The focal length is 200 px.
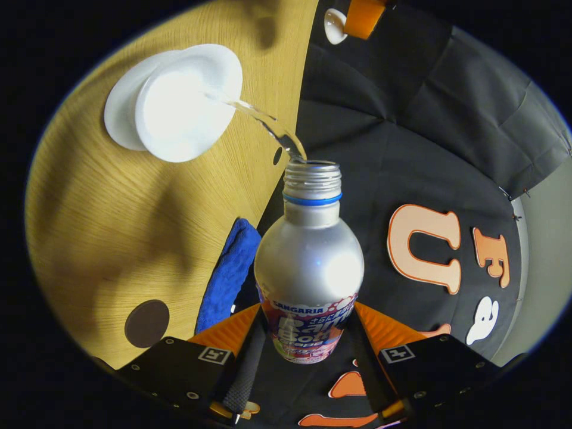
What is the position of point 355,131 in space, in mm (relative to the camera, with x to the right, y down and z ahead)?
(221, -314, 542)

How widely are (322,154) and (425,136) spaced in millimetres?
436

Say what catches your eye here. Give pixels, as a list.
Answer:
- tilted water bottle (308, 268)
- thin stream (265, 119)

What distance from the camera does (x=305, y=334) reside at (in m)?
0.092

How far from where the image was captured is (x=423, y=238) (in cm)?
44.4

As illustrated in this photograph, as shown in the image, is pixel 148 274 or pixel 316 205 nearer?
pixel 316 205

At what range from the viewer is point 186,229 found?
0.218m

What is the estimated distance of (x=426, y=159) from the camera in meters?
0.514

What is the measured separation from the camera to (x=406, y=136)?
20.98 inches

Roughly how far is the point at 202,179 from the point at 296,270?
19.4cm

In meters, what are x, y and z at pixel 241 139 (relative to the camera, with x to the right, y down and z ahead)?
(-0.071, -0.130, 0.267)

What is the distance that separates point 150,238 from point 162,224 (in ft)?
0.076

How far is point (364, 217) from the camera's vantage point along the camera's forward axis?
49.2 cm

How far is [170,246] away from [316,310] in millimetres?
187

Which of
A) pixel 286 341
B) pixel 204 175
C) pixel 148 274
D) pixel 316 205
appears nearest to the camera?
pixel 316 205

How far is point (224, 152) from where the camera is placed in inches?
9.55

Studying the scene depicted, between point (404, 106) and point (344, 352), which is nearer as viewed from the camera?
point (344, 352)

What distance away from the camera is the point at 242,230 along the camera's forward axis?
350 mm
